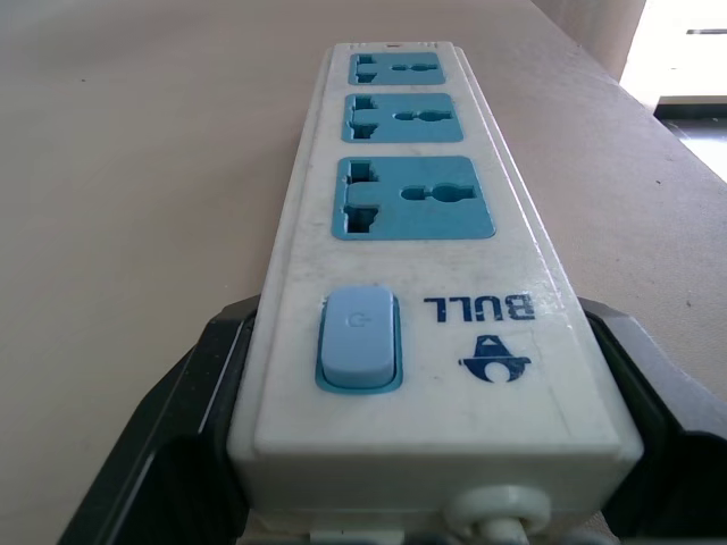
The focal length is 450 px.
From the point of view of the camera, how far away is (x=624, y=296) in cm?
12.0

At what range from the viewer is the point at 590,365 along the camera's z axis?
2.58 inches

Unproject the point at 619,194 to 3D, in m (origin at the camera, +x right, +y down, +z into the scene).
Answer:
(0.091, -0.028, 0.157)

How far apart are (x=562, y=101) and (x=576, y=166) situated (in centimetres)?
6.3

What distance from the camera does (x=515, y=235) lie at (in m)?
0.086

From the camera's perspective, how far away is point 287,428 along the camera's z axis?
0.197ft

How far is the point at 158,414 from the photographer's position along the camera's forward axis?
6.1 cm

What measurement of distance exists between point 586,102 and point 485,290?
18.6cm

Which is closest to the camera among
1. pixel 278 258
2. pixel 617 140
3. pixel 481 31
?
pixel 278 258

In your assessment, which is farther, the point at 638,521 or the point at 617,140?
the point at 617,140

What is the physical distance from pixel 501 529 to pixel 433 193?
0.066 metres

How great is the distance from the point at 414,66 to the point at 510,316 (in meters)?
0.124

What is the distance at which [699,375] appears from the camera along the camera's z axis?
102mm

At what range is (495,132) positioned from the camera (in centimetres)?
12.1

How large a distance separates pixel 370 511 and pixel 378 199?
60 mm

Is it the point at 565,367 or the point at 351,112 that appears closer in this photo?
the point at 565,367

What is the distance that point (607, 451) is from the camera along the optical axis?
58 millimetres

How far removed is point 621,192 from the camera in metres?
0.158

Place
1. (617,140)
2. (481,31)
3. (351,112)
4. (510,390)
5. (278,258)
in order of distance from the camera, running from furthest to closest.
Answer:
(481,31)
(617,140)
(351,112)
(278,258)
(510,390)

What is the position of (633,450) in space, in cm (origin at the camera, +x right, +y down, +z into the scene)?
(3.5, 2.3, 5.8)

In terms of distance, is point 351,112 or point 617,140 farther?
point 617,140

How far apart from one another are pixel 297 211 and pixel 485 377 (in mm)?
54

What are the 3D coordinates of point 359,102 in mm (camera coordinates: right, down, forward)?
(-1, -55, 143)
